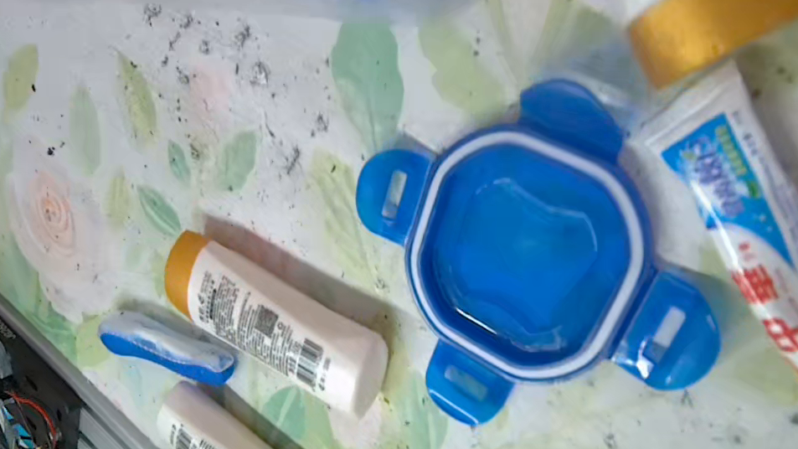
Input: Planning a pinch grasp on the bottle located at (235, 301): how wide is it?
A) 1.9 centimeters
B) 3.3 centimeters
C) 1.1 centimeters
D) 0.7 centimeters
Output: B)
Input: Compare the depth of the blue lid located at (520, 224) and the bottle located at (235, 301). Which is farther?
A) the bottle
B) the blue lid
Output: A)
